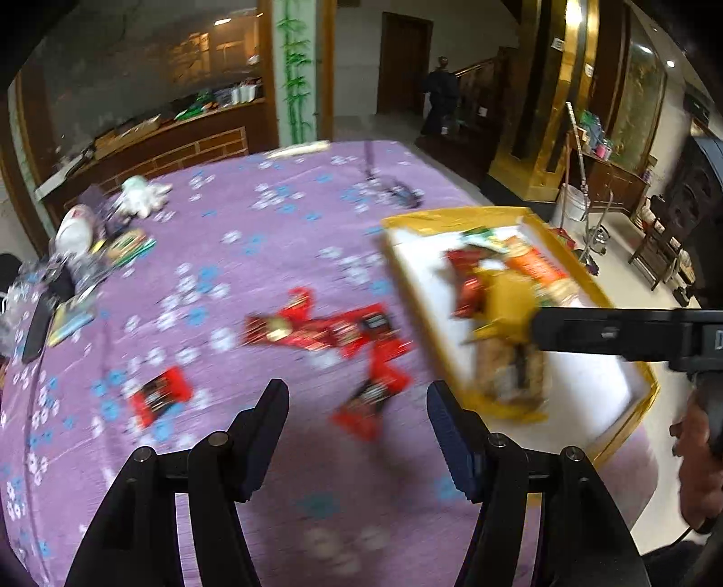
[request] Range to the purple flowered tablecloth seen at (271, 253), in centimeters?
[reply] 32.7 centimeters
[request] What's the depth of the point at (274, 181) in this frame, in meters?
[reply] 0.454 meters
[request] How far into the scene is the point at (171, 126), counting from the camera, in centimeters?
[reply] 71.8 centimeters
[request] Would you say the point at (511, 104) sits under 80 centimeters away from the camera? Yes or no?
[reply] no
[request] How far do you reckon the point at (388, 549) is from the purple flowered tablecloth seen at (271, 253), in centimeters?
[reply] 32.8 centimeters
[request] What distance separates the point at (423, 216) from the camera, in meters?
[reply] 0.318 meters
